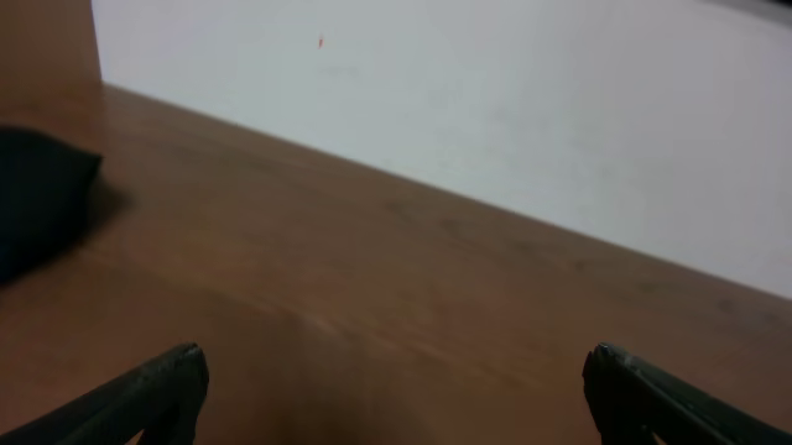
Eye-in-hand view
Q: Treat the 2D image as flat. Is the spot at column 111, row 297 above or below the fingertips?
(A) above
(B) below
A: A
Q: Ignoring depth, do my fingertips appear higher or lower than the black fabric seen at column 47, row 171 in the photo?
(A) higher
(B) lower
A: B
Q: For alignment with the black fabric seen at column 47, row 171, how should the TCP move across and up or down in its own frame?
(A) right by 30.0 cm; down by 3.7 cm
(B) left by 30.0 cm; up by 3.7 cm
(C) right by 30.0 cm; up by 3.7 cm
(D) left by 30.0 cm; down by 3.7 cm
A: D
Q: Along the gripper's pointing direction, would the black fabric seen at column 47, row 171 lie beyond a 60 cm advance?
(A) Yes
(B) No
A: B
